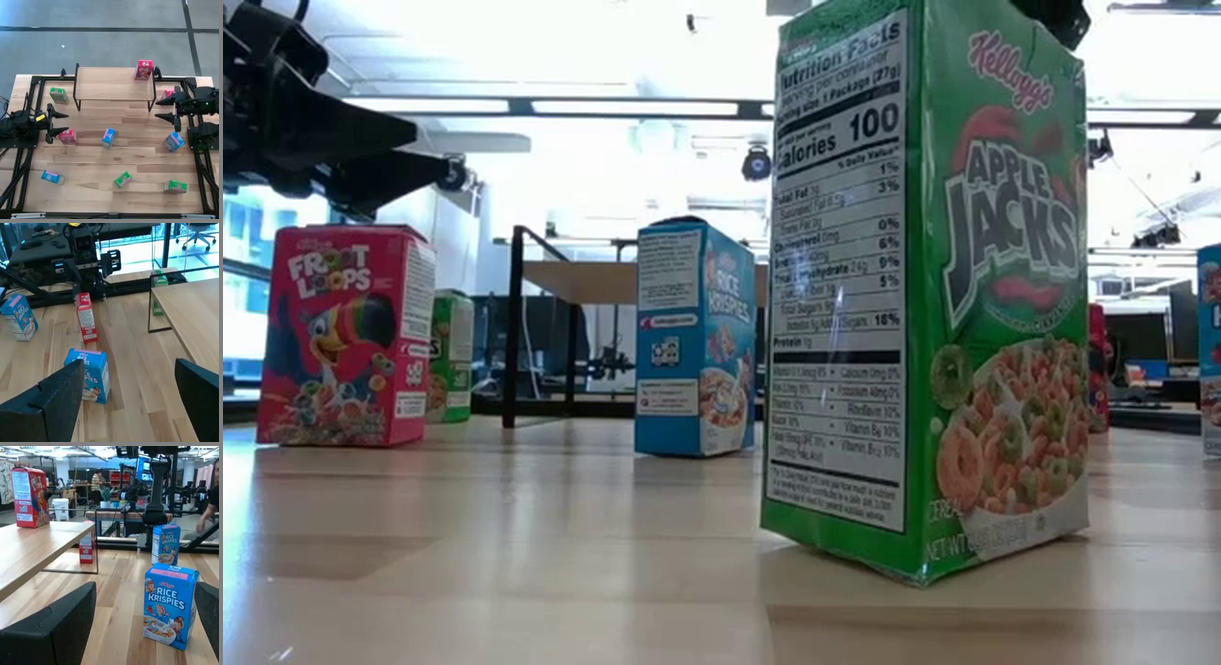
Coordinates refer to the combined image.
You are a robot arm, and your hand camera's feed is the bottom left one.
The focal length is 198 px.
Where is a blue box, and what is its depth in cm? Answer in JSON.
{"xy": [170, 605], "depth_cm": 29.2}
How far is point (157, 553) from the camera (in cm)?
60.2
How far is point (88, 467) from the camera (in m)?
3.923
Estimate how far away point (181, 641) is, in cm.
30.5
